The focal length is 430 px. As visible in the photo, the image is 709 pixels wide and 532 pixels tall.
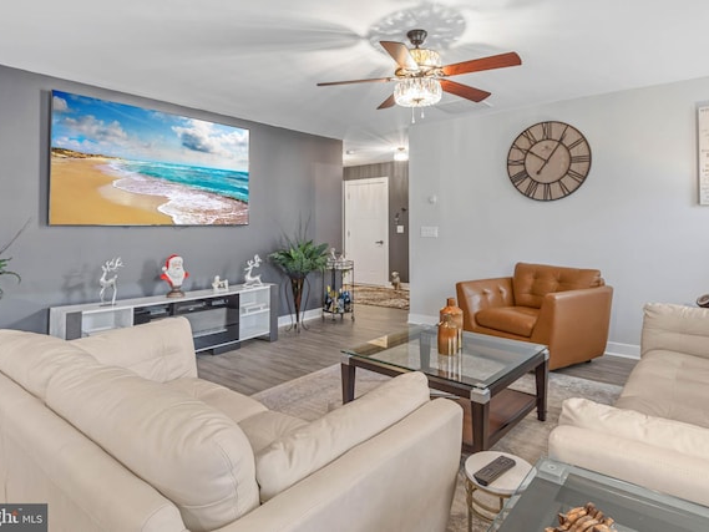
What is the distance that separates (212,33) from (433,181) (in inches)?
124

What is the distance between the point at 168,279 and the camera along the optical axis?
4.02m

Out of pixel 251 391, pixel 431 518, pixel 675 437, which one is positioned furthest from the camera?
pixel 251 391

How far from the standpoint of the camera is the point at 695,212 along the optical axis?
12.0ft

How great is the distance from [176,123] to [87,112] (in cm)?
78

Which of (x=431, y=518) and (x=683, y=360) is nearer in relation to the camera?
(x=431, y=518)

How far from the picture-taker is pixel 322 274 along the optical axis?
5.88 metres

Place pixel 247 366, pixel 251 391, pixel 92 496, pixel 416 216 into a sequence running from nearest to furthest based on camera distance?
1. pixel 92 496
2. pixel 251 391
3. pixel 247 366
4. pixel 416 216

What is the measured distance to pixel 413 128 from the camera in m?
5.36

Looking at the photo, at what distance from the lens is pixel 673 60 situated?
10.7 ft

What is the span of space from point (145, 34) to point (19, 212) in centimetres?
177

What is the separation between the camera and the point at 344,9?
8.15 feet

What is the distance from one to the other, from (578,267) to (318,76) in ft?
10.0

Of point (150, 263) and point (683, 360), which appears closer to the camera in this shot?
point (683, 360)

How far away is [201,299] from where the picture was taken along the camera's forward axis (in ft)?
13.4

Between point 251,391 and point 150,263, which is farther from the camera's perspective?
point 150,263

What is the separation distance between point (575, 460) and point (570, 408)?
0.47 ft

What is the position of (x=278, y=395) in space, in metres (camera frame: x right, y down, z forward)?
(-0.54, 0.92, 3.07)

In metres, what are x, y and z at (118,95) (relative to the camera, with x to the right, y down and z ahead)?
(-2.10, -1.52, 3.90)

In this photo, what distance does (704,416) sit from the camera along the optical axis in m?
1.75

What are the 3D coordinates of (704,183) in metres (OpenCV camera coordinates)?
(2.95, -0.69, 3.61)

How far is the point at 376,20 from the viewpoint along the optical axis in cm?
262

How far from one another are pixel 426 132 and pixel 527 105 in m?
1.23
